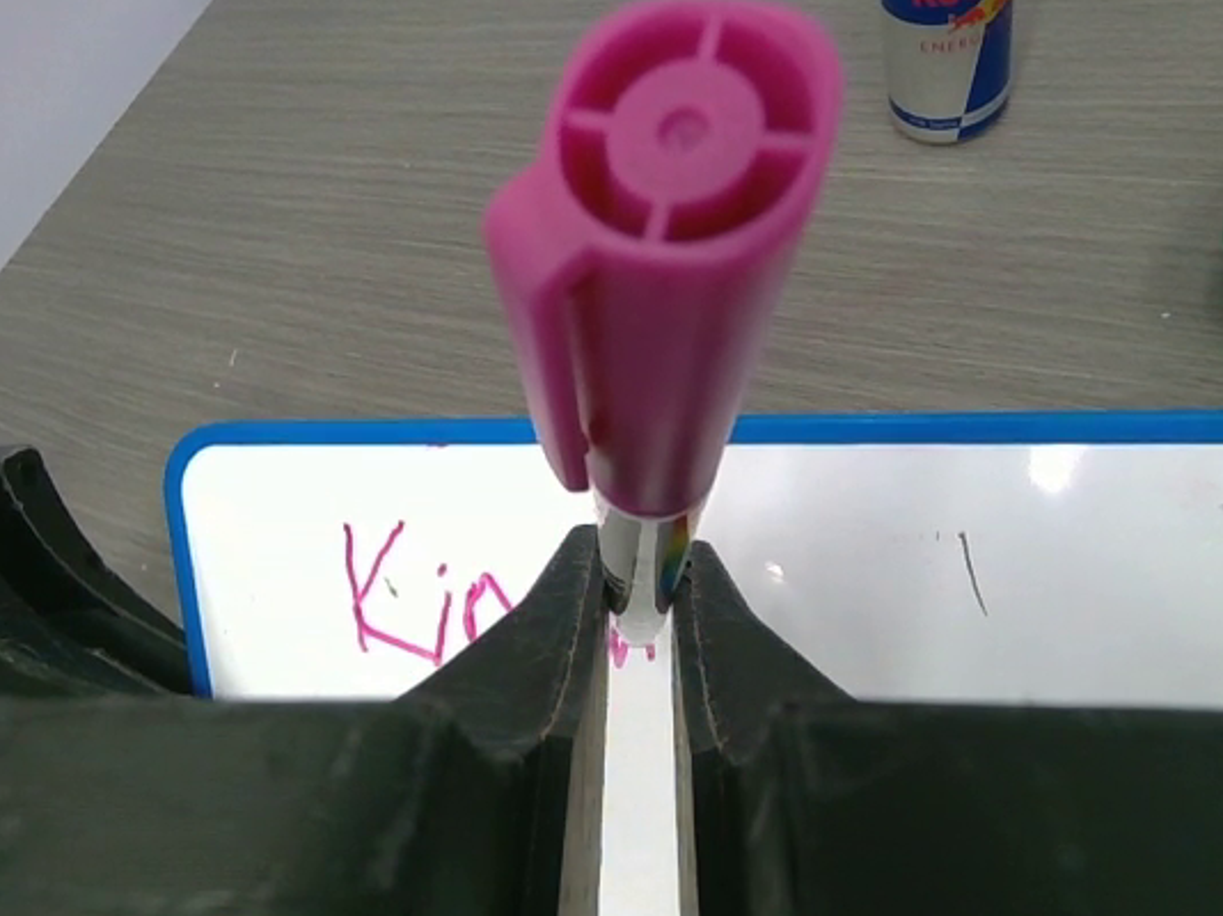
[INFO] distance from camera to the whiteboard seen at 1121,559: 7.1 in
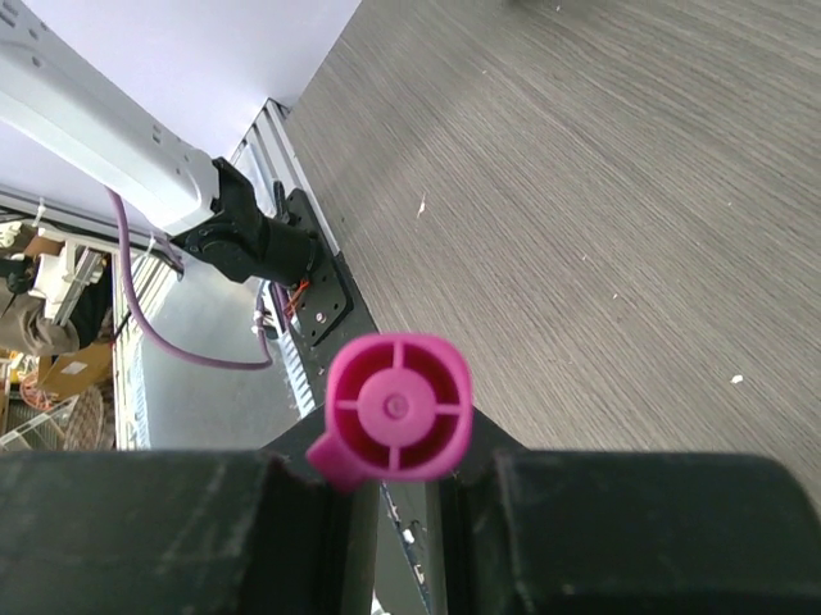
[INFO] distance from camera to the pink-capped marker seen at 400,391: 2.5 in
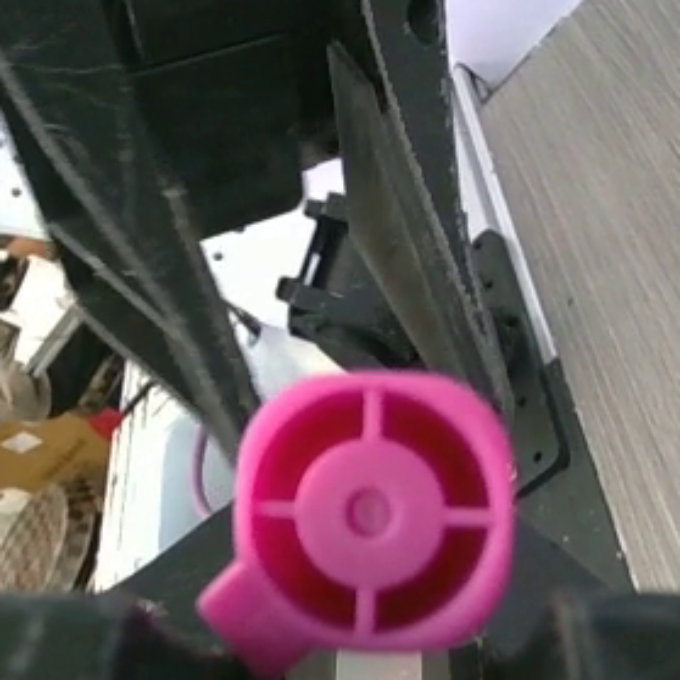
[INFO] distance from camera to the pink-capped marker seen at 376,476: 2.5 in
